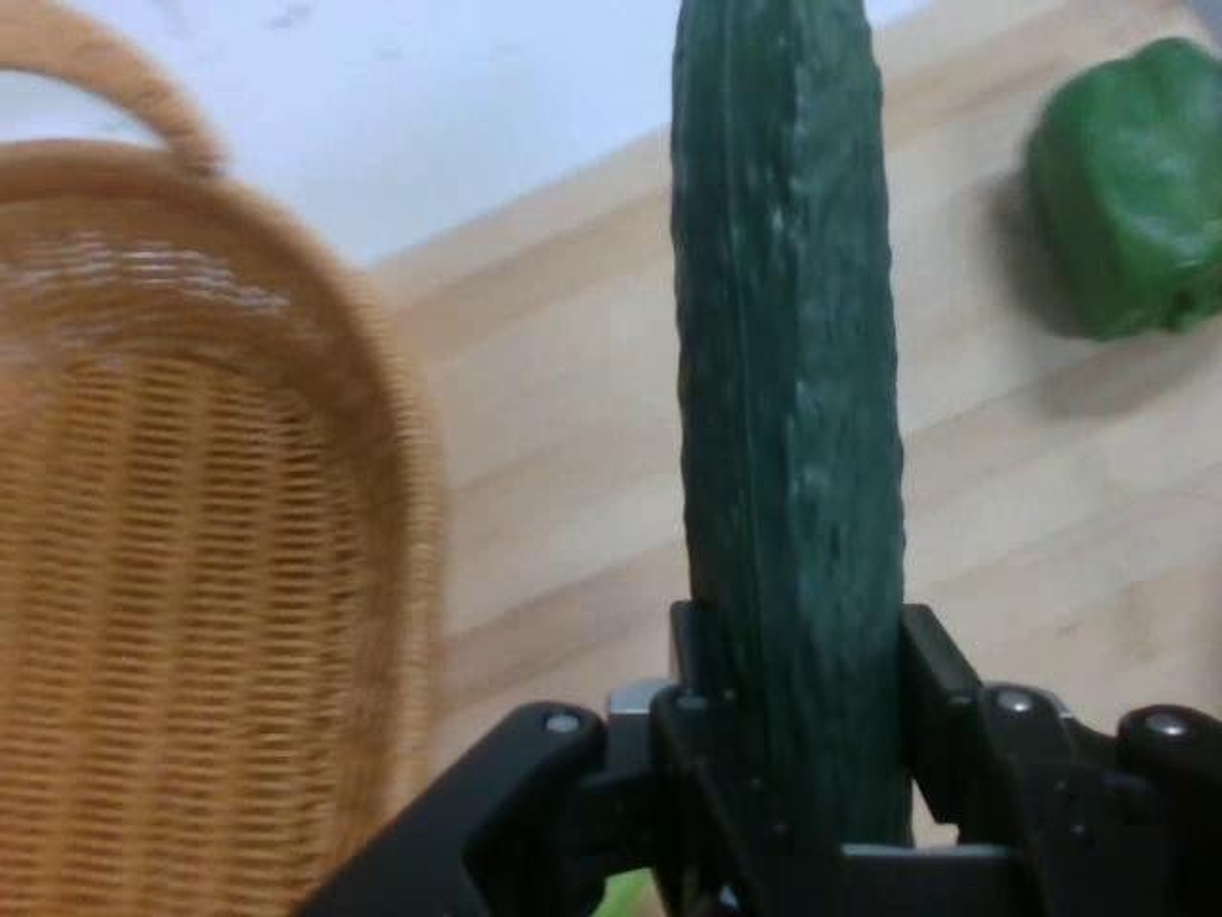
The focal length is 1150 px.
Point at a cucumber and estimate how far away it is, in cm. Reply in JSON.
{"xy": [778, 214], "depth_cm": 15.5}
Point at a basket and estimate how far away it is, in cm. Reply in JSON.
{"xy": [222, 459], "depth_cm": 41.1}
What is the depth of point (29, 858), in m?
0.39
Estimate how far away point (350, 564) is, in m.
0.40
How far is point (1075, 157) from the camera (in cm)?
34.5
